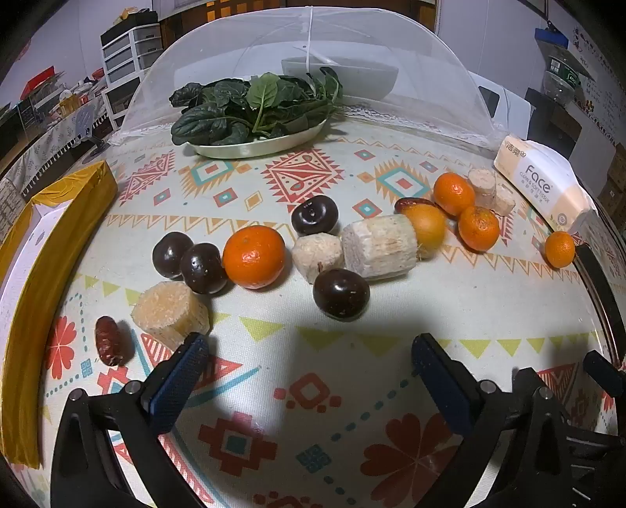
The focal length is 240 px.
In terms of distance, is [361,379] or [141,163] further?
[141,163]

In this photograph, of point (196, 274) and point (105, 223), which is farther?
point (105, 223)

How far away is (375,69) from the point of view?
233 millimetres

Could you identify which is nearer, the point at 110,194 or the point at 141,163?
the point at 110,194

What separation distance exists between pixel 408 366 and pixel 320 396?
4.6 cm

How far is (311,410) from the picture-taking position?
9.6cm

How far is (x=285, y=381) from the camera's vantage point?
0.342 feet

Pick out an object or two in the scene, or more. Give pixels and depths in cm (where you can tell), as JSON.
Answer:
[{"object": "red date", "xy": [107, 346]}, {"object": "large tangerine", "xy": [254, 257], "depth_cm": 11.5}, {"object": "mesh food cover", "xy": [313, 51]}, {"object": "yellow-edged box", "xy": [51, 235]}]

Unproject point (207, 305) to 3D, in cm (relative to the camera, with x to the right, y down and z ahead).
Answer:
(-5.9, 2.3, 12.7)

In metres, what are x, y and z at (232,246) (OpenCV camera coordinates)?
(-0.040, -0.009, 0.118)

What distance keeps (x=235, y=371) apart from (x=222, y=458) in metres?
0.046

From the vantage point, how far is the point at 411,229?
112mm

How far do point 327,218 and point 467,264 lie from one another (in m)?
0.105

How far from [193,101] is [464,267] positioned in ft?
1.096

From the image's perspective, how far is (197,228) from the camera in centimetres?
16.3

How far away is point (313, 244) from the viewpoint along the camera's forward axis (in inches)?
4.99

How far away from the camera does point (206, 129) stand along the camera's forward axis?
190 mm

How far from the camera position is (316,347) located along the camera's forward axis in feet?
0.375
